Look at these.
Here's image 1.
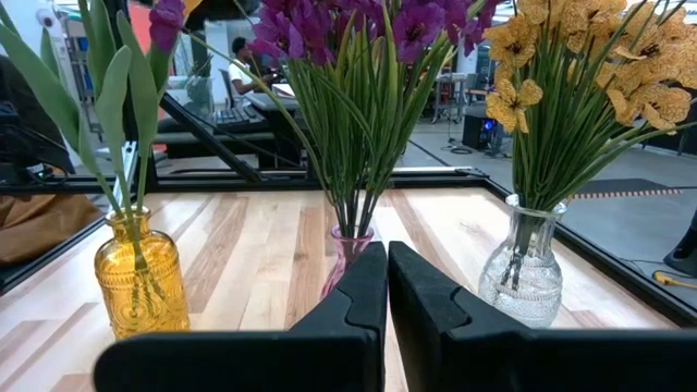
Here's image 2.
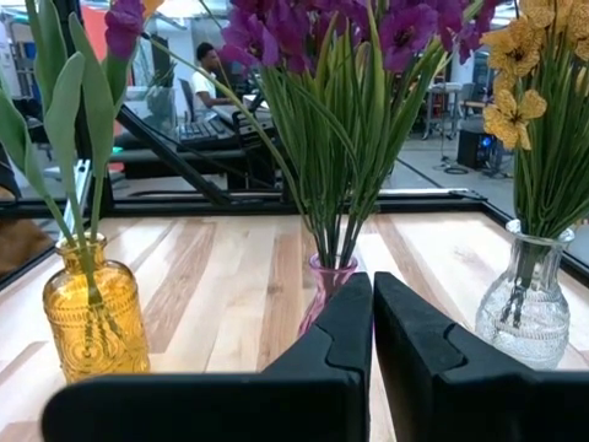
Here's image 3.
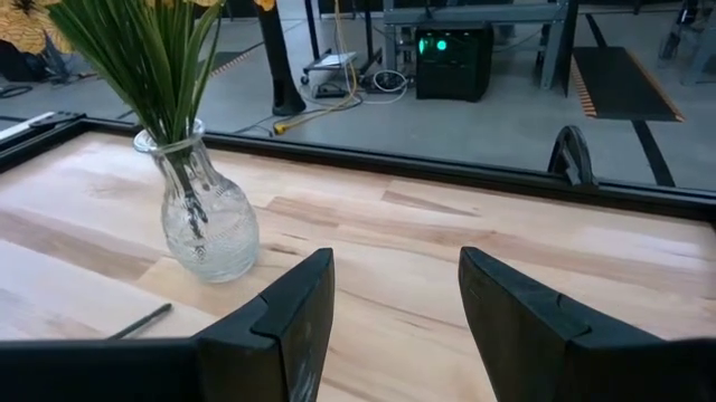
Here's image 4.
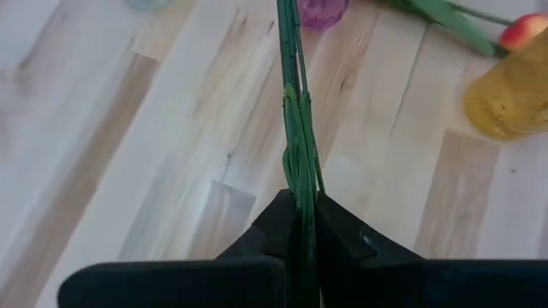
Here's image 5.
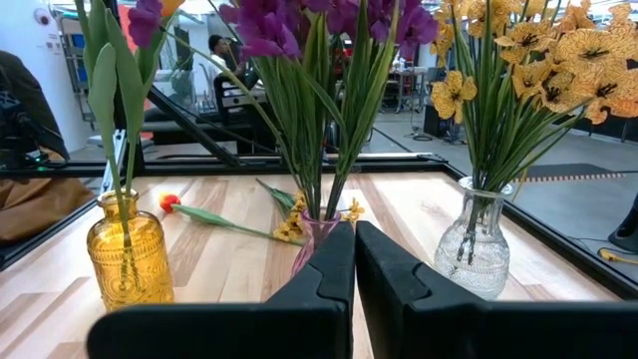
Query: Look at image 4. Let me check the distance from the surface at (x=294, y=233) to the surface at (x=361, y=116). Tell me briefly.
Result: 192 millimeters
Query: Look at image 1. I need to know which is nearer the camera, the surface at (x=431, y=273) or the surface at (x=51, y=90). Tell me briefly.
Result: The surface at (x=431, y=273) is in front.
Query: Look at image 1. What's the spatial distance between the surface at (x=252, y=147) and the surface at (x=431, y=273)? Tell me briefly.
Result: The distance is about 966 millimeters.
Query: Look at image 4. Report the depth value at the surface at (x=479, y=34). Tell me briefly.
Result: It's roughly 245 millimeters from the lens.
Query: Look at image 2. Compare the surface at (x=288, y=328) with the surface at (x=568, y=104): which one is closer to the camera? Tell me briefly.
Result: The surface at (x=568, y=104).
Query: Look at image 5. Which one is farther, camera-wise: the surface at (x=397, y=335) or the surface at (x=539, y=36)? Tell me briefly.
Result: The surface at (x=539, y=36) is the farther one.
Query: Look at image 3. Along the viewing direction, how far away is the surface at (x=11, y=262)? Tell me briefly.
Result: Its depth is about 369 millimeters.
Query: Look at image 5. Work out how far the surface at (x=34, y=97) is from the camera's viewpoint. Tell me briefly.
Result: Estimated at 1260 millimeters.
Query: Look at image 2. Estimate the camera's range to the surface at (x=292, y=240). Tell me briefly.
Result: It's roughly 656 millimeters from the lens.
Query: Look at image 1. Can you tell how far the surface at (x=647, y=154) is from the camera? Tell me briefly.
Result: About 4887 millimeters.
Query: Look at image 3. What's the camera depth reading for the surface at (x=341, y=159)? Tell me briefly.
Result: 450 millimeters from the camera.
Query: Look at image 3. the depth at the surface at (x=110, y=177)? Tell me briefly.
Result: Estimated at 490 millimeters.
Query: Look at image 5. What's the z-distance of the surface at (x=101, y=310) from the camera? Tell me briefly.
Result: I'd estimate 338 millimeters.
